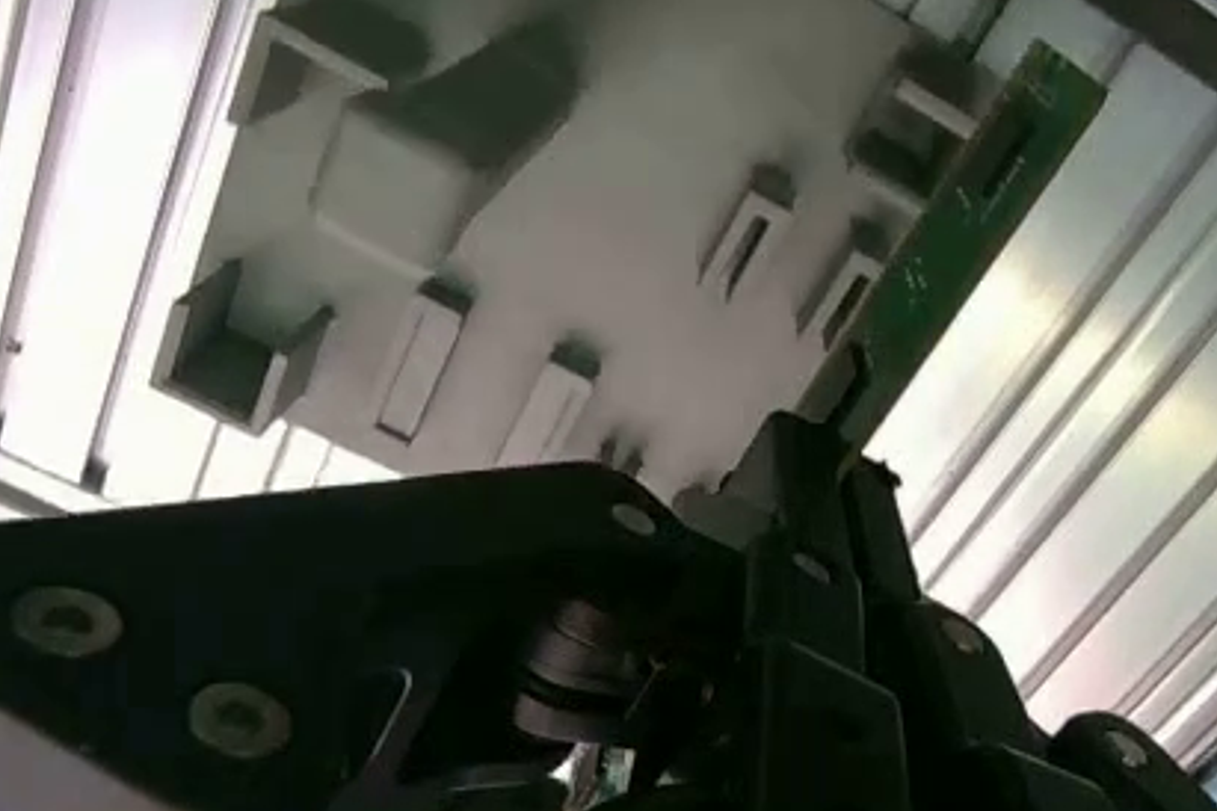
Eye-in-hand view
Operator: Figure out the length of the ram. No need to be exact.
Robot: 6 centimetres.
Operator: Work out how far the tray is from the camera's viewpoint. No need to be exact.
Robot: 36 centimetres.
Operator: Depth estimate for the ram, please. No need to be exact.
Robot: 16 centimetres.
